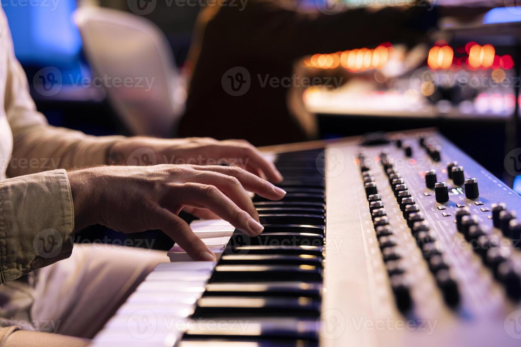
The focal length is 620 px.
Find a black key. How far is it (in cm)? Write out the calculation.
Position in the image: (257, 307)
Edge pixels: (197, 307), (320, 306)
Size in pixels = sqrt((320 - 197)^2 + (307 - 306)^2) = 123 px
Real size ≈ 9.0 cm
Depth = focal length * real size / size in pixels = 620 * 9.0 / 123 = 45.4 cm
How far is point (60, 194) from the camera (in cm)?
52.0
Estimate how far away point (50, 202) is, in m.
0.516
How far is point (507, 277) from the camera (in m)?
0.414
